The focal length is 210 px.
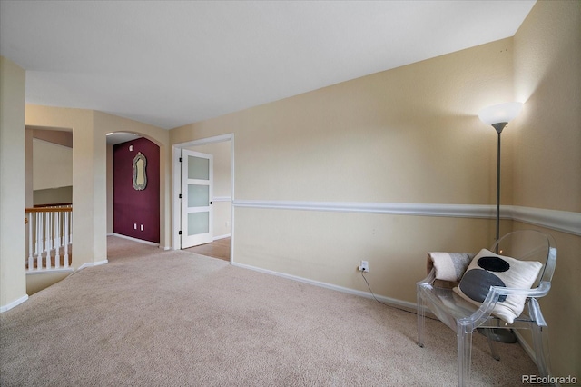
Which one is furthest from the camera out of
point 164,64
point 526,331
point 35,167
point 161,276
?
point 35,167

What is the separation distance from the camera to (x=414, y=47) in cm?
172

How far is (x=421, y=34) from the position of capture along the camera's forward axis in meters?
1.58

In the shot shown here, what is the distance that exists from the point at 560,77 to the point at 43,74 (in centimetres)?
415

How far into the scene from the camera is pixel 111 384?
3.68 feet

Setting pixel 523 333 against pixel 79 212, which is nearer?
pixel 523 333

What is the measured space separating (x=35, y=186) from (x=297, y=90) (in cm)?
588

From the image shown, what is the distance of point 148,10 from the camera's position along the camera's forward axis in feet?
4.48

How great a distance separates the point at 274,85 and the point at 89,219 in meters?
3.31

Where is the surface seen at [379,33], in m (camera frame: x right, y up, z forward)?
(0.67, 1.22, 1.56)

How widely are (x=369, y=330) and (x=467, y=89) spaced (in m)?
2.11

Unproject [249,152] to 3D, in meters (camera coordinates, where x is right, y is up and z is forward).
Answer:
(-0.59, 0.59, 2.96)

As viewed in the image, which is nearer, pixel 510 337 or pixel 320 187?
pixel 510 337

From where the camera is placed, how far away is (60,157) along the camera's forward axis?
15.0ft

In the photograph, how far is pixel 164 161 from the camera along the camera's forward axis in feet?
13.0

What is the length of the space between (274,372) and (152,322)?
44.0 inches

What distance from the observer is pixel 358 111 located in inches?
85.7

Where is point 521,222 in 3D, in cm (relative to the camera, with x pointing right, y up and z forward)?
(166, -21, 148)

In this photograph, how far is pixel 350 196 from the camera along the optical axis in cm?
221

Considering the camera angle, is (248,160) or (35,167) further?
(35,167)

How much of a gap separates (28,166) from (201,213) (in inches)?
118

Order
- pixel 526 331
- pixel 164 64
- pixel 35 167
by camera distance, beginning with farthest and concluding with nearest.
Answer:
1. pixel 35 167
2. pixel 164 64
3. pixel 526 331

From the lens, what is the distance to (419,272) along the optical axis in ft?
6.18
